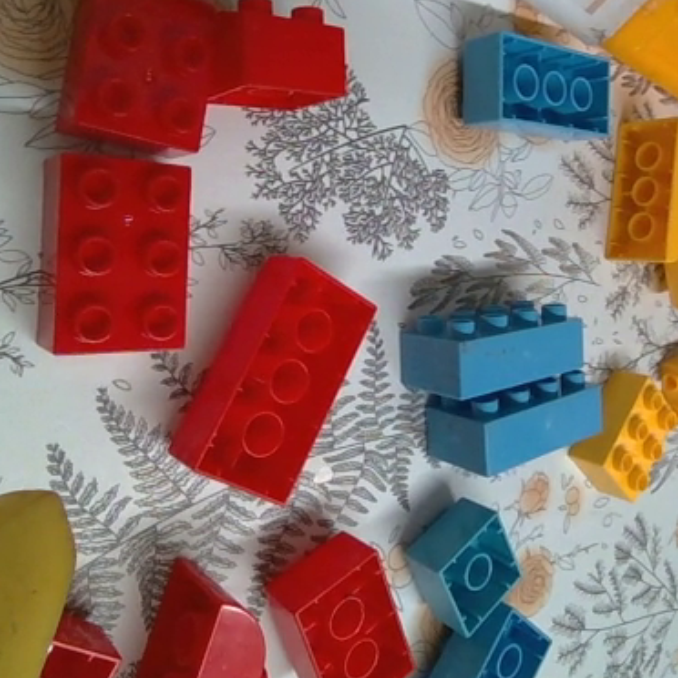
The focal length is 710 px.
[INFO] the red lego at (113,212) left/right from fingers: Left 7.4 centimetres
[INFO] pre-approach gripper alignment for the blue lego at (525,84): Right 4.1 centimetres / up 1.5 centimetres
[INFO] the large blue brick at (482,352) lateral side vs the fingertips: Right
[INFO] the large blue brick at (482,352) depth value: 23.5 centimetres
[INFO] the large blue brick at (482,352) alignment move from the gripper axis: Right 2.2 centimetres / down 5.9 centimetres
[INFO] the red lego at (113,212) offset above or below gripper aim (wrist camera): Up 0.7 centimetres
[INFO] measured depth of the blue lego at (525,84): 26.4 centimetres
